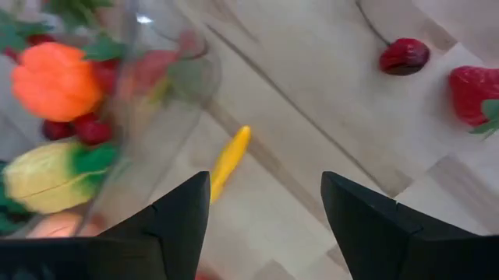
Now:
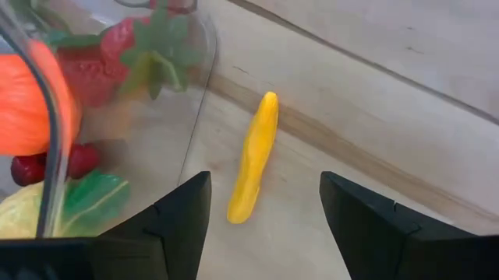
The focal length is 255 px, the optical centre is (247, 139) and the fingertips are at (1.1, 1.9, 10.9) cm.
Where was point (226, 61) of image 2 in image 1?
[222, 93]
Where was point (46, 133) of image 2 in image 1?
[78, 110]
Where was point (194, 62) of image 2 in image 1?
[200, 87]
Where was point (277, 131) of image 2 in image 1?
[244, 152]
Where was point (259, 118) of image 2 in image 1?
[234, 141]
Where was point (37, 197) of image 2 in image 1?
[64, 154]
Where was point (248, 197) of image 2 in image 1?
[214, 191]
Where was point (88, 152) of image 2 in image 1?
[102, 128]
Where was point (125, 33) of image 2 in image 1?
[160, 62]
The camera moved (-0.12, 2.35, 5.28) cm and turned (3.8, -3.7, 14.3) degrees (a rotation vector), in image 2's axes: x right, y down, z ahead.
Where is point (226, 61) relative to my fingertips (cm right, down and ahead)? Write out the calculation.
In image 1: (222, 93)
Lens distortion: small
With the camera's turn undone = (222, 93) rotated by (-3.8, 3.7, -14.3) degrees = (230, 116)
Disparity in y = 116 - 61 = 55 px
Pixels from centre = 116 - 139 = -23 px
Depth = (focal length * move down - pixels from centre * move ahead) / disparity = (255 * 2.35 - (-23) * 5.28) / 55 = (599.25 - (-121.44)) / 55 = 720.69 / 55 = 13.1 cm
Right of the camera = (x - centre x) * depth / focal length = (226 - 247) * 13.1 / 255 = -1.1 cm
Down from the camera = (y - centre y) * depth / focal length = (61 - 139) * 13.1 / 255 = -4.0 cm
Offset = (right, down, depth) - fingertips = (-1.1, -4.0, 13.1) - (1.1, 1.9, 10.9) = (-2.2, -5.9, 2.2) cm
Between the fingers? no
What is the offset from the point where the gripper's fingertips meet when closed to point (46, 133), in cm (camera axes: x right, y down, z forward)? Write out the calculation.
In image 1: (78, 110)
Lens distortion: small
With the camera's turn undone = (78, 110) rotated by (-3.8, 3.7, -14.3) degrees = (101, 167)
Disparity in x = 101 - 46 = 55 px
Pixels from centre = 101 - 247 = -146 px
Depth = (focal length * move right - pixels from centre * move ahead) / disparity = (255 * (-0.12) - (-146) * 5.28) / 55 = (-30.6 - (-770.88)) / 55 = 740.28 / 55 = 13.5 cm
Right of the camera ~ -10.8 cm
Down from the camera ~ -0.3 cm
Offset = (right, down, depth) - fingertips = (-10.8, -0.3, 13.5) - (1.1, 1.9, 10.9) = (-11.9, -2.2, 2.6) cm
Between the fingers? no
